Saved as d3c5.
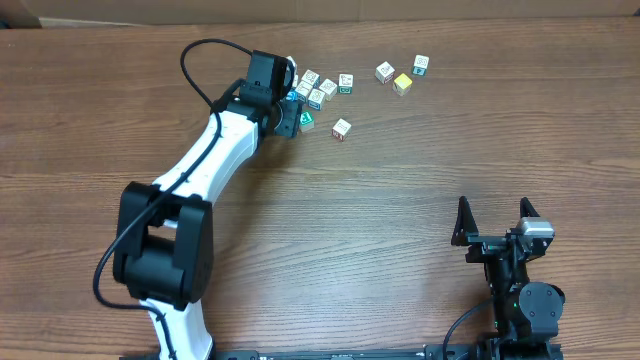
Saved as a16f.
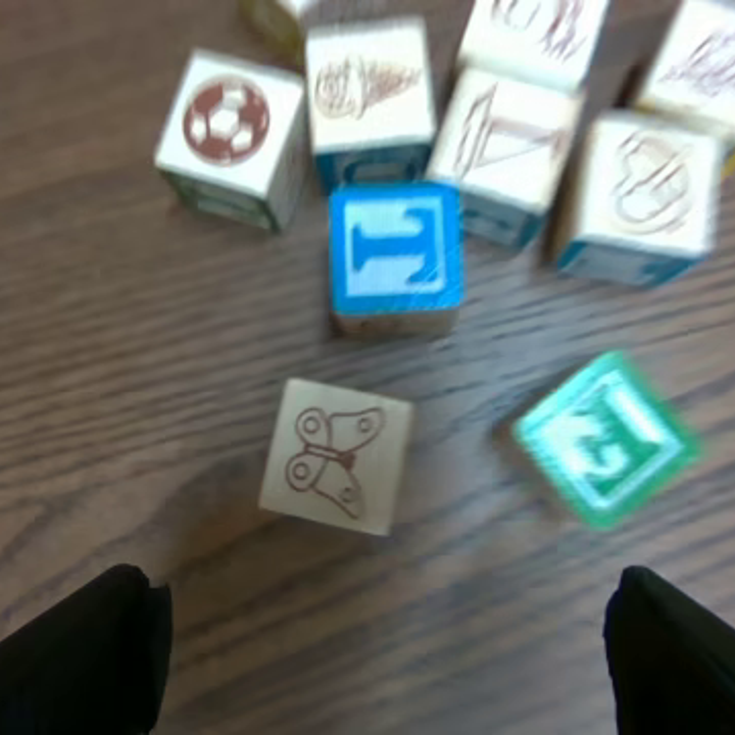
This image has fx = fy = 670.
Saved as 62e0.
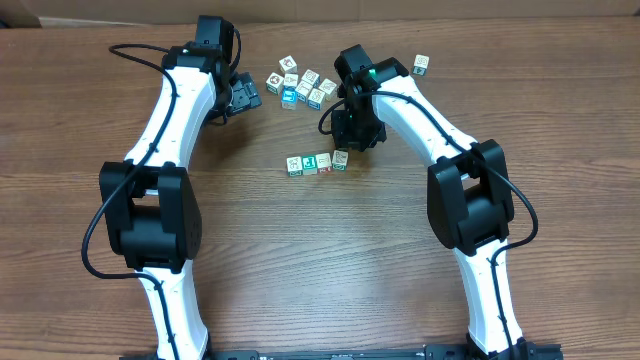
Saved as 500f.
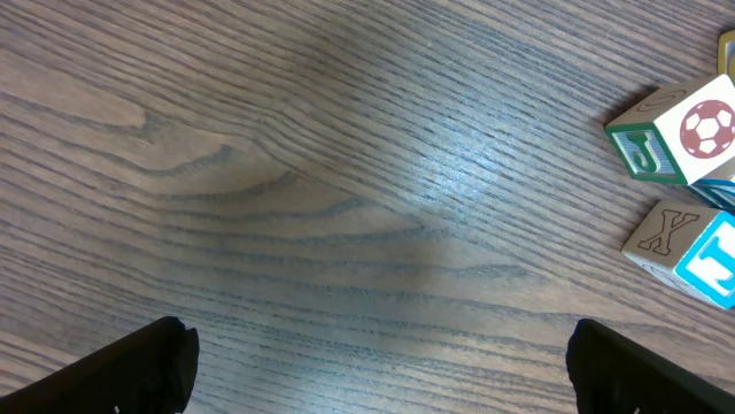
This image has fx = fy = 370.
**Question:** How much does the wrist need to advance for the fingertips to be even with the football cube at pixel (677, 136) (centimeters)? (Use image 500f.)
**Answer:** approx. 6.5 centimetres

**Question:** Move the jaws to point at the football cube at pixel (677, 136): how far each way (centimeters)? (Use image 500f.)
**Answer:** 11.7 centimetres right, 3.5 centimetres up

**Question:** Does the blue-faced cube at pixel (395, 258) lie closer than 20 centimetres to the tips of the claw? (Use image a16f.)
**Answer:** yes

